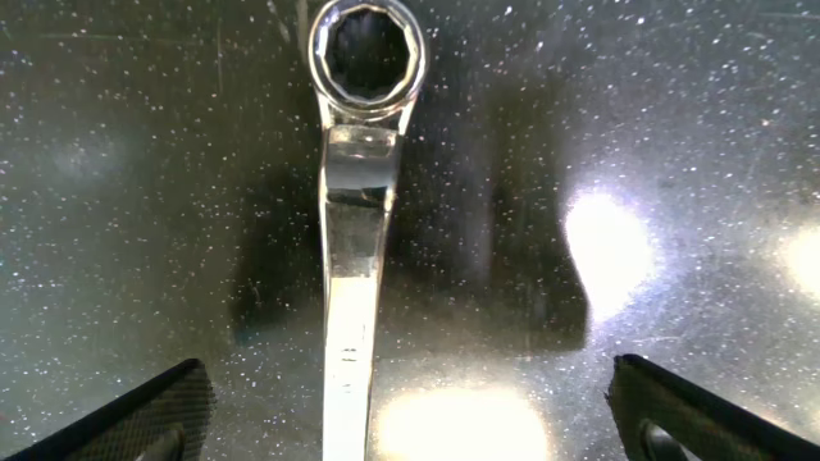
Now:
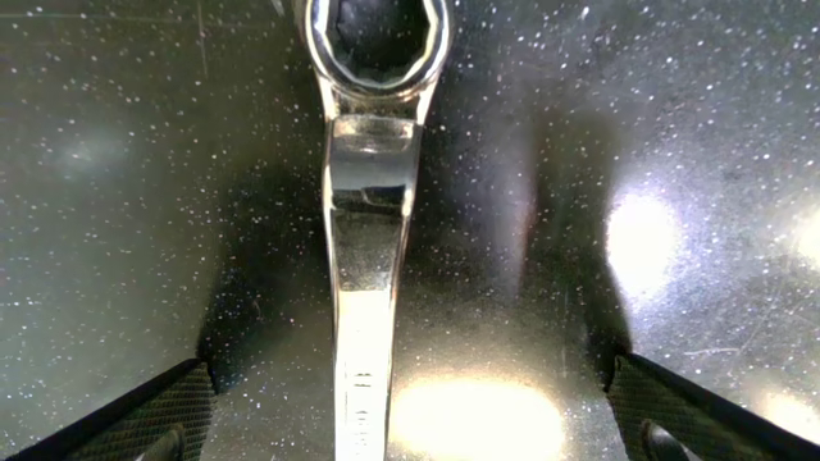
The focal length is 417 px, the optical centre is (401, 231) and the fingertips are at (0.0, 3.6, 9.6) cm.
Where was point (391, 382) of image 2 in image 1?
[374, 361]
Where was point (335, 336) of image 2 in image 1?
[324, 318]
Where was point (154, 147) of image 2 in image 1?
[173, 149]
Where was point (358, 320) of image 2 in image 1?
[346, 301]
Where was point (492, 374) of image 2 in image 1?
[464, 357]
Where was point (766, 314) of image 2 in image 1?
[701, 306]
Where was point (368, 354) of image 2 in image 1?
[354, 331]
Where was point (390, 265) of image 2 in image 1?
[375, 251]
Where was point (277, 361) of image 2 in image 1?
[272, 343]
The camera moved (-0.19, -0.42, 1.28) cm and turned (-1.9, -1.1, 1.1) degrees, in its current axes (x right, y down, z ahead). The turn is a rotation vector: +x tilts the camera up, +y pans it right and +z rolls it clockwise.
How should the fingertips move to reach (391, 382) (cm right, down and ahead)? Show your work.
In image 1: (374, 361)
Lens distortion: small
Corrected for the turn = (374, 361) rotated by (1.9, 1.1, -1.1) degrees = (385, 346)
Parallax in y = 346 - 382 = -36 px
Pixels from centre = 346 - 231 = 115 px
Depth = (focal length * move down - pixels from centre * move ahead) / parallax = (417 * (-0.42) - 115 * 1.28) / (-36) = (-175.14 - 147.2) / (-36) = -322.34 / (-36) = 9.0 cm
Right of the camera = (x - centre x) * depth / focal length = (391 - 401) * 9.0 / 417 = -0.2 cm
Down from the camera = (y - centre y) * depth / focal length = (382 - 231) * 9.0 / 417 = 3.3 cm
From the fingertips = (right, down, depth) - fingertips = (-0.2, 3.3, 9.0) - (0.0, 3.6, 9.6) = (-0.2, -0.3, -0.6) cm
If I closed now, would that point be between the fingertips? yes
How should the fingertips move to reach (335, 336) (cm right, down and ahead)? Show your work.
In image 1: (324, 318)
Lens distortion: small
Corrected for the turn = (324, 318) rotated by (1.9, 1.1, -1.1) degrees = (334, 305)
Parallax in y = 305 - 336 = -31 px
Pixels from centre = 305 - 231 = 74 px
Depth = (focal length * move down - pixels from centre * move ahead) / parallax = (417 * (-0.42) - 74 * 1.28) / (-31) = (-175.14 - 94.72) / (-31) = -269.86 / (-31) = 8.7 cm
Right of the camera = (x - centre x) * depth / focal length = (335 - 401) * 8.7 / 417 = -1.4 cm
Down from the camera = (y - centre y) * depth / focal length = (336 - 231) * 8.7 / 417 = 2.2 cm
From the fingertips = (right, down, depth) - fingertips = (-1.4, 2.2, 8.7) - (0.0, 3.6, 9.6) = (-1.4, -1.4, -0.9) cm
If I closed now, would that point be between the fingertips? maybe
